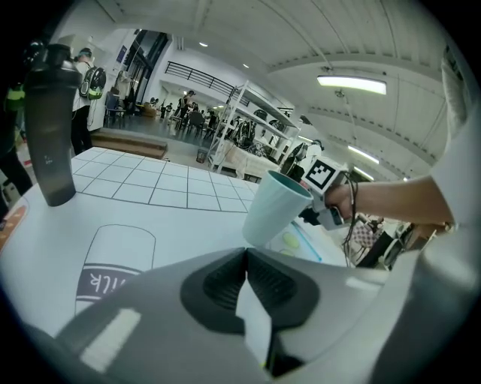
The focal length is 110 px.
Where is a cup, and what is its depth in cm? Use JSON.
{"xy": [275, 207], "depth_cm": 14.2}
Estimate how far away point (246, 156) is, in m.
1.26
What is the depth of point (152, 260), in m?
0.10
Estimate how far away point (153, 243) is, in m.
0.12
